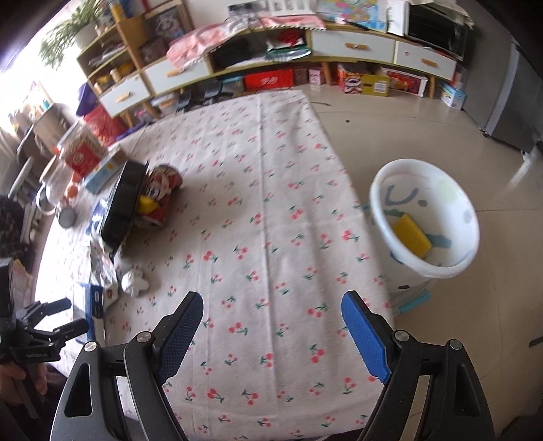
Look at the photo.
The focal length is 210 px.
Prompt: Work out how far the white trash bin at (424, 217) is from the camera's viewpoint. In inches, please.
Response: 12.9 inches

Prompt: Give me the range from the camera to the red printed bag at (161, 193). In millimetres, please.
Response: 236 millimetres

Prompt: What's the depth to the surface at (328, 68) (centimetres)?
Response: 85.6 centimetres

